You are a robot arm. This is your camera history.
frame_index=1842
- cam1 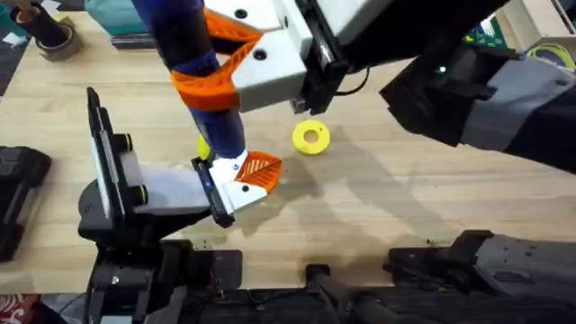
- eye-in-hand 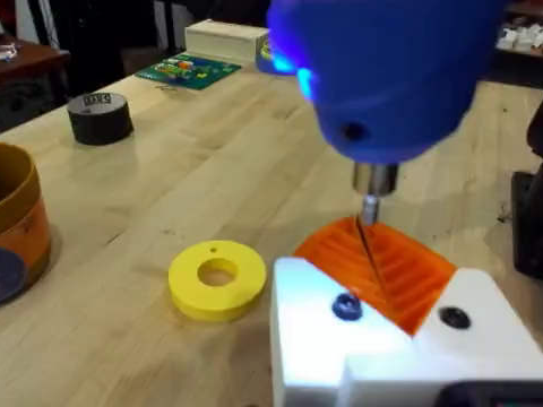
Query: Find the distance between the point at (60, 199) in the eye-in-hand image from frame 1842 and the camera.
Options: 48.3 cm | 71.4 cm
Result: 48.3 cm
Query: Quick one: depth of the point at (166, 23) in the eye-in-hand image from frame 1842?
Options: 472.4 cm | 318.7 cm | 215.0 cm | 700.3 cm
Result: 215.0 cm
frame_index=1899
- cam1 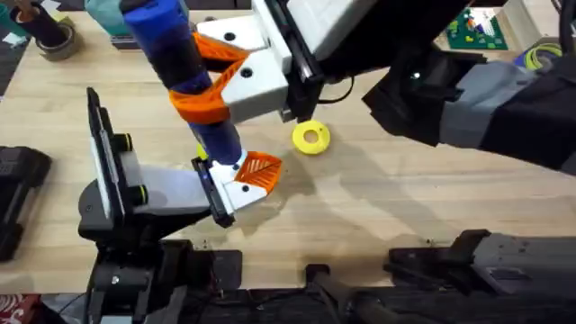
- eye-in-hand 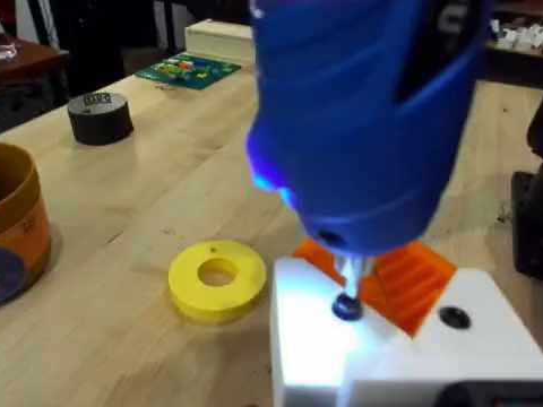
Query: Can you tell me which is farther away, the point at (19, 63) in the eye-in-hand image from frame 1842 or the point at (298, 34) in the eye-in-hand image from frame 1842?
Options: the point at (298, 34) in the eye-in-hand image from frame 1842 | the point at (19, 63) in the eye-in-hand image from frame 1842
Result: the point at (19, 63) in the eye-in-hand image from frame 1842
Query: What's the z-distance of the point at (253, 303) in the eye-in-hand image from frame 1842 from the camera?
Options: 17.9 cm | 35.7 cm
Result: 35.7 cm
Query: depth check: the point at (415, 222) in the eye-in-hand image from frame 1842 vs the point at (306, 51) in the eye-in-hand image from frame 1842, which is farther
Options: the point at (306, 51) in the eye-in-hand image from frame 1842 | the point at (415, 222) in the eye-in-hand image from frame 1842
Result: the point at (415, 222) in the eye-in-hand image from frame 1842
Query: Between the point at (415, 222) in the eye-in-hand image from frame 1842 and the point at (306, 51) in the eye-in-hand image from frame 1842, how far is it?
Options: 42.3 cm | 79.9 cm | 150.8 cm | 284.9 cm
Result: 42.3 cm
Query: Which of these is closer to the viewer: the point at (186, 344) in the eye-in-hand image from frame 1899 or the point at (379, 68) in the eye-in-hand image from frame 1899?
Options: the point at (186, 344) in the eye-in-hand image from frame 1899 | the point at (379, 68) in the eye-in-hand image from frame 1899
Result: the point at (379, 68) in the eye-in-hand image from frame 1899
